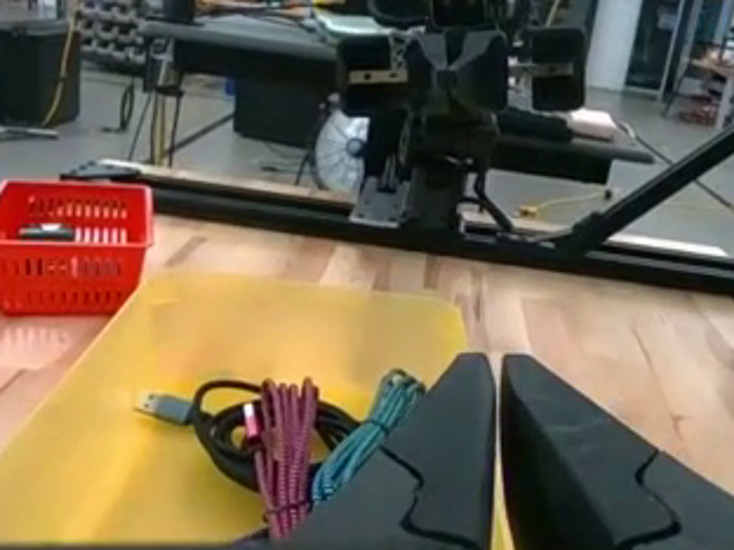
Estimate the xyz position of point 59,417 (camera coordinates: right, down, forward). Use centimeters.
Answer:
(-12.6, 5.9, 32.7)

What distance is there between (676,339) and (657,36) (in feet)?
13.844

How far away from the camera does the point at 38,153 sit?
3656 mm

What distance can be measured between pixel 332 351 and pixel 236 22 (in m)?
0.972

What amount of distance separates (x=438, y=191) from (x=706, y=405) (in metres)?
0.333

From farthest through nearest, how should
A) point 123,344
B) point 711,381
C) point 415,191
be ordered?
1. point 415,191
2. point 711,381
3. point 123,344

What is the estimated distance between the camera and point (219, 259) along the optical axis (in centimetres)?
69.8

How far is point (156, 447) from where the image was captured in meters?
0.417

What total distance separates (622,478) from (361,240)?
710 millimetres

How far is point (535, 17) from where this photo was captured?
1.960ft

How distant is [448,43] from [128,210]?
30.2cm

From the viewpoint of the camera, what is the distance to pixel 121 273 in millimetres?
559

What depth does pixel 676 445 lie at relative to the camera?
19.01 inches

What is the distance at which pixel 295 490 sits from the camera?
349 mm

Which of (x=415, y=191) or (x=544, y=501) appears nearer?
(x=544, y=501)

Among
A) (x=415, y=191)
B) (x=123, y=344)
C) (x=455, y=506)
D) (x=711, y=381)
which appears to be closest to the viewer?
(x=455, y=506)

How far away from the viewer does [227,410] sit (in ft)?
1.371

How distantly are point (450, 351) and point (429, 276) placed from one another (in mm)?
257

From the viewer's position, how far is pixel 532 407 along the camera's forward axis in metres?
0.085

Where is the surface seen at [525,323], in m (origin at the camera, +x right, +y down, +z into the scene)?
(0.135, 0.041, 0.637)

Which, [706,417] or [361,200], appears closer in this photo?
[706,417]

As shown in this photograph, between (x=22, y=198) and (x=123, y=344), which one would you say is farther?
(x=22, y=198)

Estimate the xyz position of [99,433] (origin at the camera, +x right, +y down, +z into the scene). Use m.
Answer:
(-0.126, 0.076, 0.375)
